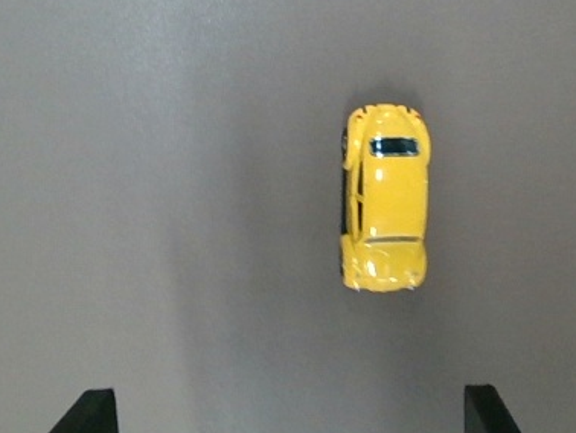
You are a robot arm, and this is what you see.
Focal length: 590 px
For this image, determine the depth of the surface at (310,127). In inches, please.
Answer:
13.0
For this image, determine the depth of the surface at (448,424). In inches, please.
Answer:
15.1
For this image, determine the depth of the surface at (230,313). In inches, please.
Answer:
14.0
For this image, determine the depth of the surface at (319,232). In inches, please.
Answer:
13.7
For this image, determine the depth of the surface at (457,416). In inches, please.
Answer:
15.1
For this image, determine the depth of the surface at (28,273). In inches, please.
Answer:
13.5
